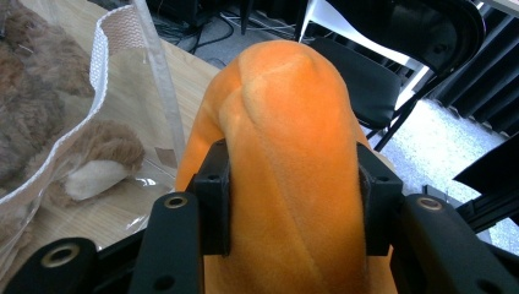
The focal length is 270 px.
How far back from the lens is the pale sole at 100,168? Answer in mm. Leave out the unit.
214
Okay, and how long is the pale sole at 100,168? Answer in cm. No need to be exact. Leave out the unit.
4
